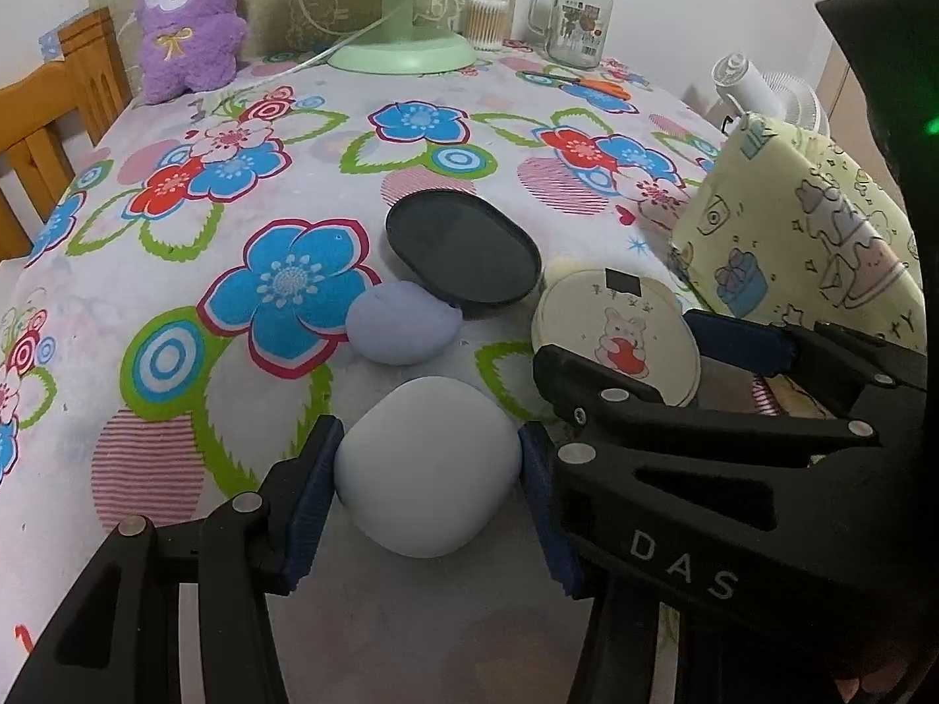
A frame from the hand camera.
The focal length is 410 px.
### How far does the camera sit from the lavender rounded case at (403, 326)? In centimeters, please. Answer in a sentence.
The lavender rounded case at (403, 326) has a depth from the camera of 15 centimeters.

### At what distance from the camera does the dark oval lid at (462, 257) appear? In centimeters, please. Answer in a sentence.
The dark oval lid at (462, 257) appears at a camera distance of 17 centimeters.

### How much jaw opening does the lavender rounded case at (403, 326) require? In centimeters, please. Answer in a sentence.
The lavender rounded case at (403, 326) has a width of 4 centimeters.

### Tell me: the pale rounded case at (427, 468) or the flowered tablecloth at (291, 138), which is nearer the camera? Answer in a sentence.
Of the pale rounded case at (427, 468) and the flowered tablecloth at (291, 138), the one in front from the camera's view is the pale rounded case.

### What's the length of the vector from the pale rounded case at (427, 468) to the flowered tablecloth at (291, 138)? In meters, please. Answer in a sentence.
The real-world distance between the pale rounded case at (427, 468) and the flowered tablecloth at (291, 138) is approximately 0.25 meters.

